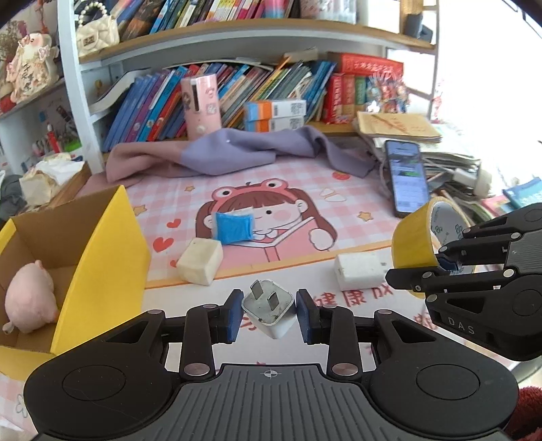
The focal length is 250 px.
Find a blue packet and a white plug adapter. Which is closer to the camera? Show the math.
Blue packet: pixel (234, 226), depth ≈ 33.6 cm
White plug adapter: pixel (268, 310), depth ≈ 13.2 cm
Compare the depths: 13.2 < 33.6
Closer to the camera: white plug adapter
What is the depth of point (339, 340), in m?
0.074
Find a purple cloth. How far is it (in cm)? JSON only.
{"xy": [230, 152], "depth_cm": 48.6}
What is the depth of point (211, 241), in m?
0.312
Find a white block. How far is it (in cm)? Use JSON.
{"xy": [360, 270], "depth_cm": 27.2}
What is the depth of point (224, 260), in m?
0.326
